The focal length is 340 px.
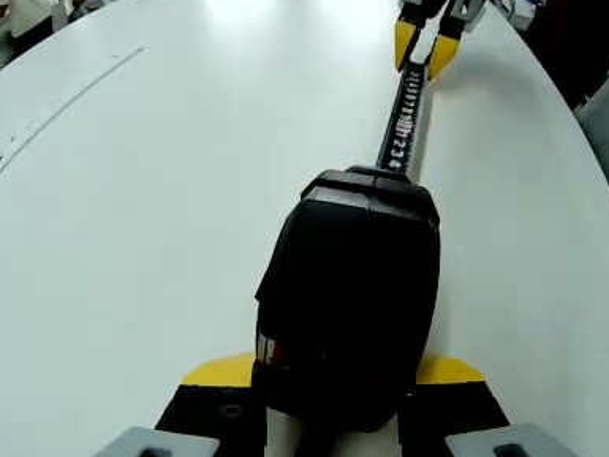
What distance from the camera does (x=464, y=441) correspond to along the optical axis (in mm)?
57

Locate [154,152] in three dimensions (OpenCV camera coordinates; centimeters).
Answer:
(-12.1, -5.6, 24.5)

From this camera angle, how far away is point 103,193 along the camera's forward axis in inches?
8.67

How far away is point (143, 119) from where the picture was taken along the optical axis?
0.279 meters

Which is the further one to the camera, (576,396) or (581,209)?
(581,209)

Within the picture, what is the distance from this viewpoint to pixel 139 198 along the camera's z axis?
21.4cm

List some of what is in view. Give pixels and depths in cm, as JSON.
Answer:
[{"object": "blade", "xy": [400, 125], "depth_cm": 23.6}, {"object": "case", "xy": [351, 296], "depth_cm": 8.0}]

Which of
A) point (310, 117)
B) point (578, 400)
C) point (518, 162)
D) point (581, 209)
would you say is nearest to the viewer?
point (578, 400)

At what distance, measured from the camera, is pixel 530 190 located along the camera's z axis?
0.649 ft

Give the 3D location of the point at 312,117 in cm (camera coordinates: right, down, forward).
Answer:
(0.5, -8.8, 25.9)

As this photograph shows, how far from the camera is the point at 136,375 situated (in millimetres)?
141

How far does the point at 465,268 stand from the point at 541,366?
0.070 metres

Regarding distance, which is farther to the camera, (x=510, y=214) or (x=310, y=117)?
(x=310, y=117)

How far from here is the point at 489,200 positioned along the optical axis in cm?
19.6

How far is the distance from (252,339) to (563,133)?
1.023ft

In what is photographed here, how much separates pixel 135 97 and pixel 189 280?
244 millimetres

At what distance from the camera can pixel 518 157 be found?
0.721 ft

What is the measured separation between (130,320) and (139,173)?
0.388ft
